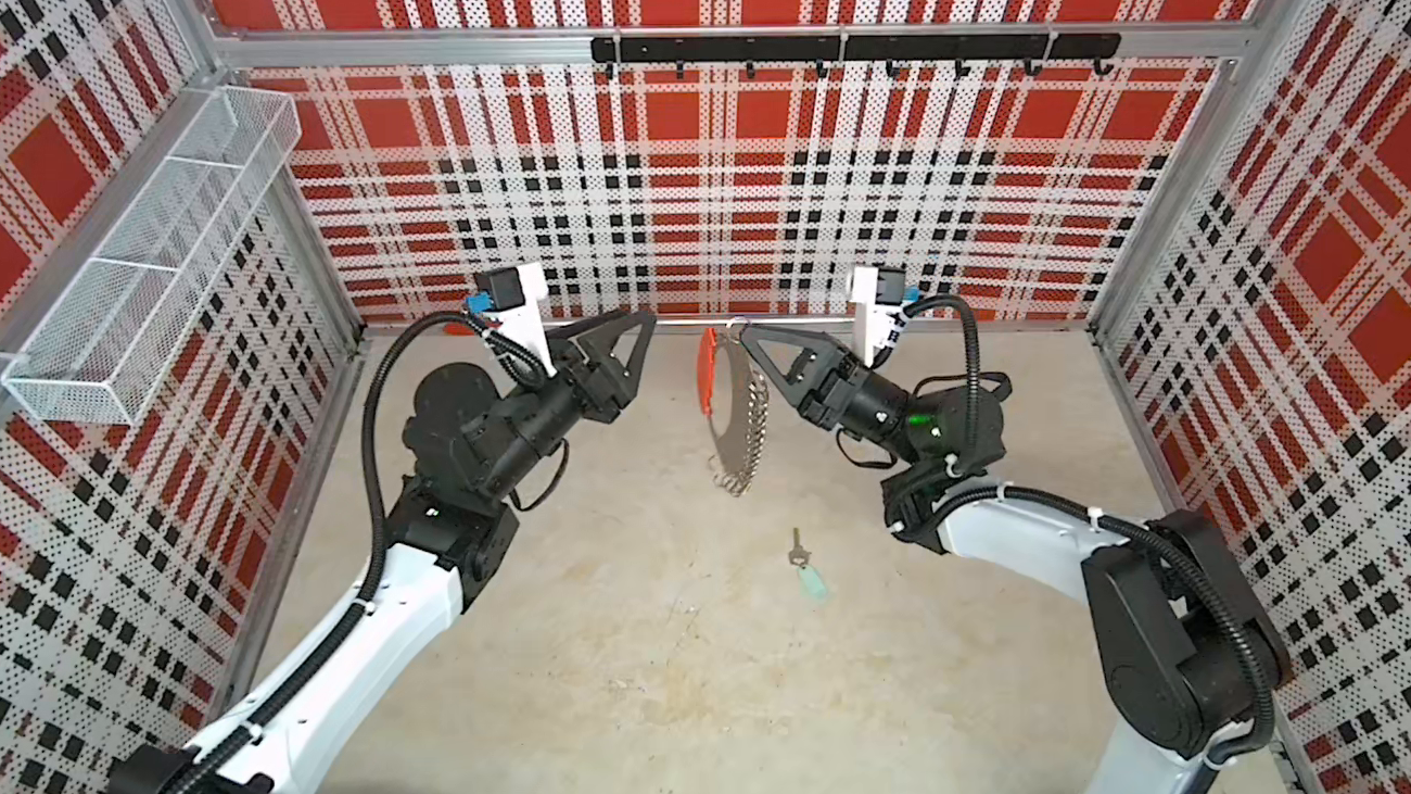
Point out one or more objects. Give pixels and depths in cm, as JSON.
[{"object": "white wire mesh basket", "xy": [97, 355], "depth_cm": 69.7}, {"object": "black hook rail", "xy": [679, 50], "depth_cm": 90.9}, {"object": "small key with teal tag", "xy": [799, 555], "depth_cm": 99.3}]
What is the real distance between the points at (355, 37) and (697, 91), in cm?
40.7
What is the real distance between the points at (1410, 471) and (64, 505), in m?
1.238
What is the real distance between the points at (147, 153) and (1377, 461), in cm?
126.5
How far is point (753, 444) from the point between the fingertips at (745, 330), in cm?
10.4
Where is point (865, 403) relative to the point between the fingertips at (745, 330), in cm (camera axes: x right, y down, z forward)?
10.5, 6.4, -0.8
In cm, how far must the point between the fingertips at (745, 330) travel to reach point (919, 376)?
15.8
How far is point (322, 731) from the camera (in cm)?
45.5
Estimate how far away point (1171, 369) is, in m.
1.117
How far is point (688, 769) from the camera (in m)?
0.832
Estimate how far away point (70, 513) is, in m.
0.726
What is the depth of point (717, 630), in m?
0.923
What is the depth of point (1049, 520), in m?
0.588
